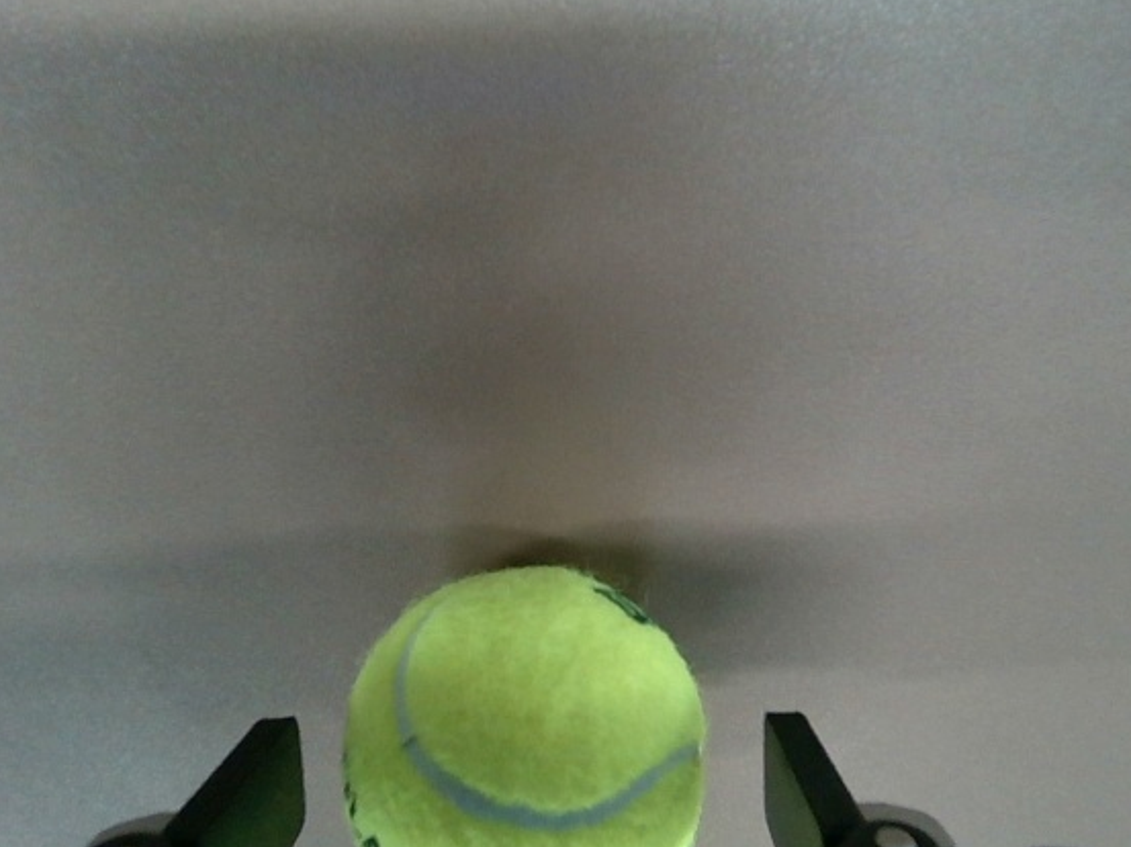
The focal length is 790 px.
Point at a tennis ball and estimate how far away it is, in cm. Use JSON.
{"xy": [524, 735], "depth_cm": 12.3}
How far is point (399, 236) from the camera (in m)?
0.137
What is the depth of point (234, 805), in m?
0.120
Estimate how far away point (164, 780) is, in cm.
20.2
